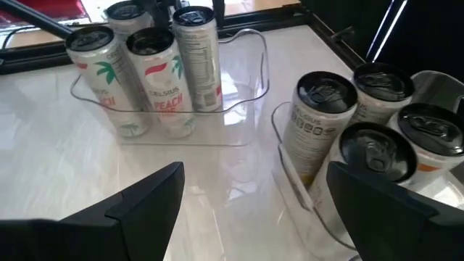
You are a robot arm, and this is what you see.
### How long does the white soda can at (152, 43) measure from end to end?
6.4 in.

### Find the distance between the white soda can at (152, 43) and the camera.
10.7 in.

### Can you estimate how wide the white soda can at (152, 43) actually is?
2.1 in.

